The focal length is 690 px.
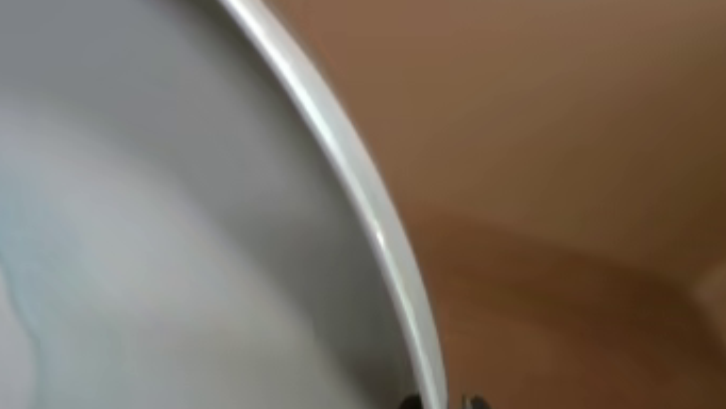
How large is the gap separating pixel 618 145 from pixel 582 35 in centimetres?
15.3

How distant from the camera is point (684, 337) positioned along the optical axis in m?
0.787

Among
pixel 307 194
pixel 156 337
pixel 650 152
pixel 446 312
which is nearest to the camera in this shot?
pixel 307 194

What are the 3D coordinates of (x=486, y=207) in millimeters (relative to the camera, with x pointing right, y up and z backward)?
(133, -3, -728)

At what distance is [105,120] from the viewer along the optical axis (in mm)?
137

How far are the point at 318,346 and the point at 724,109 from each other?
69.1 centimetres

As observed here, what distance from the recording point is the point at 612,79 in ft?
2.081

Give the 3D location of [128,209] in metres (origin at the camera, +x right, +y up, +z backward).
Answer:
(-0.045, -0.001, -0.139)

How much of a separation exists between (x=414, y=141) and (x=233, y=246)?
1.735 feet

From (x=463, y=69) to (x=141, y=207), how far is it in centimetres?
49.7

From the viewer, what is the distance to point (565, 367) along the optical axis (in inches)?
24.89

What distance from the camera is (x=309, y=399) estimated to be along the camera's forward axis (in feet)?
0.420

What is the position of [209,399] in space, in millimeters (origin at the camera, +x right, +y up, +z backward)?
(-29, -38, -141)

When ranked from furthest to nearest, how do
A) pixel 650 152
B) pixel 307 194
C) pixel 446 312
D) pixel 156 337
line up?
pixel 650 152 > pixel 446 312 > pixel 156 337 > pixel 307 194

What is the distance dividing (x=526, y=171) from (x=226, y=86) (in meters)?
0.610

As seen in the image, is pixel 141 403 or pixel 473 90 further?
pixel 473 90

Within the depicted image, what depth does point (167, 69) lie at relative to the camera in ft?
0.415

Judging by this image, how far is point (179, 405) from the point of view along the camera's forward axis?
0.475ft

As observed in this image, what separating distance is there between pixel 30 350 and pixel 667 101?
25.44 inches

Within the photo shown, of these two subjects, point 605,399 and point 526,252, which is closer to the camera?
point 605,399

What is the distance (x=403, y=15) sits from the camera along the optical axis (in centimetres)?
55.8

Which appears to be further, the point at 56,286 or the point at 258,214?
the point at 56,286

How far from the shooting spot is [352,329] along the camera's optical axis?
11.9 cm
